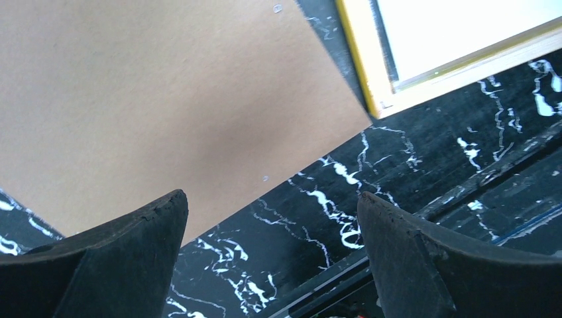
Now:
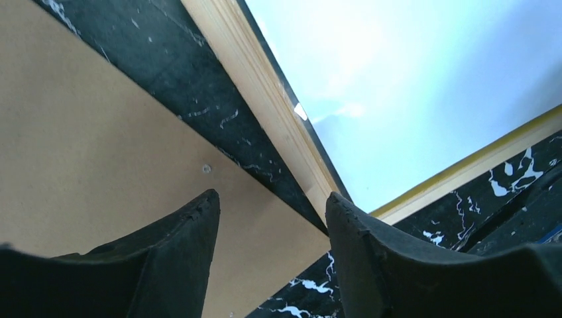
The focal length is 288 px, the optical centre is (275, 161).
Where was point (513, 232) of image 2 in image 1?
[555, 172]
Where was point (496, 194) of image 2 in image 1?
[541, 112]
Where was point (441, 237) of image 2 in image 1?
[476, 151]
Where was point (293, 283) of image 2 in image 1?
[326, 163]
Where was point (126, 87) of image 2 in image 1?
out of view
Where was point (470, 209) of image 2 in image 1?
[510, 124]
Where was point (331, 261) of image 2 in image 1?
[365, 147]
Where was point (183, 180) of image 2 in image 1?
[256, 15]
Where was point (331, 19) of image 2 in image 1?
out of view
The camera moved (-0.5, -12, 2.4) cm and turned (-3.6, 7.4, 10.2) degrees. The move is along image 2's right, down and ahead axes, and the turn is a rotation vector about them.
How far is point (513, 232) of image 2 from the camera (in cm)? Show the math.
Match in image 1: (555, 172)
Lens distortion: small
Without the rotation = (555, 172) rotated by (3.6, -7.4, -10.2) degrees = (488, 112)
Shift in y = 112 - 232 = -120 px
Pixels from centre = 112 - 161 = -49 px
Depth = (focal length · move down - pixels from centre · move ahead) / shift = (288 · (-12) - (-49) · 2.4) / (-120) = (-3456 - (-117.6)) / (-120) = -3338.4 / (-120) = 27.8 cm
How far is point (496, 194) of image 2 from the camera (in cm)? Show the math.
Match in image 1: (541, 112)
Lens distortion: small
Without the rotation = (541, 112) rotated by (3.6, -7.4, -10.2) degrees = (470, 59)
Shift in y = 59 - 194 = -135 px
Pixels from centre = 59 - 161 = -102 px
Depth = (focal length · move down - pixels from centre · move ahead) / shift = (288 · (-12) - (-102) · 2.4) / (-135) = (-3456 - (-244.8)) / (-135) = -3211.2 / (-135) = 23.8 cm
